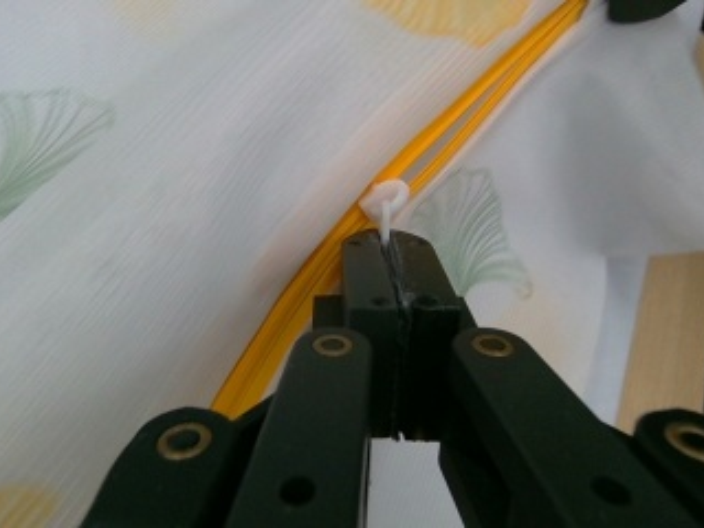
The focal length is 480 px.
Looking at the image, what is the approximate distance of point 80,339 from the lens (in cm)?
10.1

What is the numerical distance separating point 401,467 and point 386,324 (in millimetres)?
62

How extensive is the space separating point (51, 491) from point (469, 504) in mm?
81

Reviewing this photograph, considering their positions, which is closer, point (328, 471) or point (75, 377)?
point (328, 471)

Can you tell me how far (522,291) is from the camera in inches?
6.44

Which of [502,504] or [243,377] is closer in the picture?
[502,504]

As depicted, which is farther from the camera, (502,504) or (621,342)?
(621,342)

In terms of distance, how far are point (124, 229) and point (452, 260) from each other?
0.091 meters

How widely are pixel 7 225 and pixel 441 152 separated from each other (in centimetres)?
11.6

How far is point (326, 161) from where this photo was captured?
121 mm

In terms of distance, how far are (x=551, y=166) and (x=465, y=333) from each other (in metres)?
0.127

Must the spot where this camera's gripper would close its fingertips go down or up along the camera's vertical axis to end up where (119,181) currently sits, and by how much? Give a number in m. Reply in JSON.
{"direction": "up", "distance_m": 0.022}

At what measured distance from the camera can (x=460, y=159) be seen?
15.5cm

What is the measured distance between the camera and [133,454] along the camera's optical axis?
5.5cm

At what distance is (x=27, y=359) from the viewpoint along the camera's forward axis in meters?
0.096

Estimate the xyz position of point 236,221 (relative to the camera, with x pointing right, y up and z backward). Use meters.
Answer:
(-0.025, 0.009, -0.104)

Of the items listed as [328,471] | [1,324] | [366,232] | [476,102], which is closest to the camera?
[328,471]

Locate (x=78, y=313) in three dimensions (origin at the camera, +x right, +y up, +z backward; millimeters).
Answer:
(-60, -11, -102)

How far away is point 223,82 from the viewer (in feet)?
0.424

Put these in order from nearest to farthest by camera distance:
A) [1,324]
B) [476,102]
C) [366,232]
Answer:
[1,324] < [366,232] < [476,102]

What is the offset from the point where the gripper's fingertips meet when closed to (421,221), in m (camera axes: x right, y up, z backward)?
(0.014, 0.014, -0.026)

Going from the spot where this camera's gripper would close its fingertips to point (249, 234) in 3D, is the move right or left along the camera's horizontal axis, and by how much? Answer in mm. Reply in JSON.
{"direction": "left", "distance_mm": 29}

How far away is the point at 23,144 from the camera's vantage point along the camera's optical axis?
10.7cm

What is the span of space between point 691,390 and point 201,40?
0.764ft

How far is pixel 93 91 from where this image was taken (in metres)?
0.117

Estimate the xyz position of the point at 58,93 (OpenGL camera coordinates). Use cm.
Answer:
(-7.2, 4.2, -11.3)

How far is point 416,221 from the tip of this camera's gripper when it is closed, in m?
0.031
